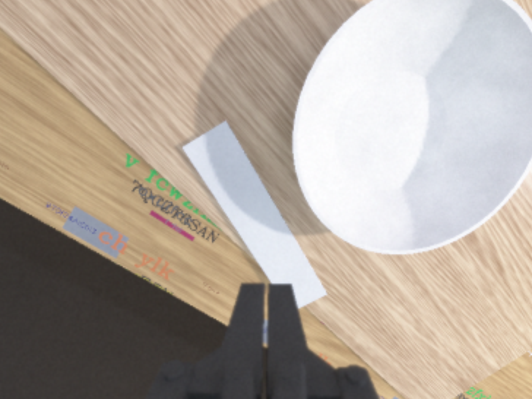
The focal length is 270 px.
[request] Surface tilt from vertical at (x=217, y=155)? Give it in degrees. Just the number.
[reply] 90
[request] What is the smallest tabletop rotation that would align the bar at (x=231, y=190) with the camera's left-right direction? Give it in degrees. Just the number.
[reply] 60
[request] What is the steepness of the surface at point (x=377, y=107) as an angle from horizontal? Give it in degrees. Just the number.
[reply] 0
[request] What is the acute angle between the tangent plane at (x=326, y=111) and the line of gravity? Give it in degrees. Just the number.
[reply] 51
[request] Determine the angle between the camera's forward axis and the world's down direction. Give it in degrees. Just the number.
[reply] 16
